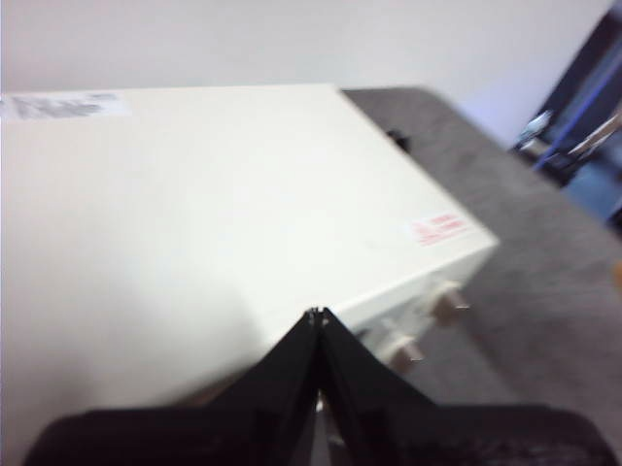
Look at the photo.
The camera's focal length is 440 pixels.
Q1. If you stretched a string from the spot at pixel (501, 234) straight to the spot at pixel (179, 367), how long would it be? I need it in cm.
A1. 60.4 centimeters

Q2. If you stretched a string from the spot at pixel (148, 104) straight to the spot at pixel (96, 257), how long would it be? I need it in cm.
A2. 13.8 centimeters

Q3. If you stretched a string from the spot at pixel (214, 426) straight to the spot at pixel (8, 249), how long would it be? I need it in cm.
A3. 18.4 centimeters

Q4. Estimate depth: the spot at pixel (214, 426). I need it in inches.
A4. 2.1 inches

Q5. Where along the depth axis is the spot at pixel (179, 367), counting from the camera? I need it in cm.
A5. 17.7 centimeters

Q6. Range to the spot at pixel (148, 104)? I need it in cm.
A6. 29.8 centimeters

